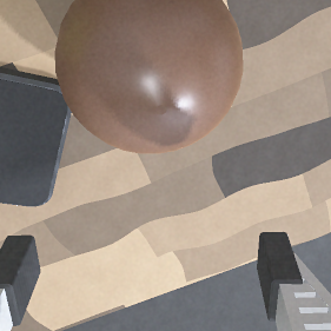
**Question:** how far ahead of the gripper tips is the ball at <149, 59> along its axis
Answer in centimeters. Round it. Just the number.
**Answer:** 2

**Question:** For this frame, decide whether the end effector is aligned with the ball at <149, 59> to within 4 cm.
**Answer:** No

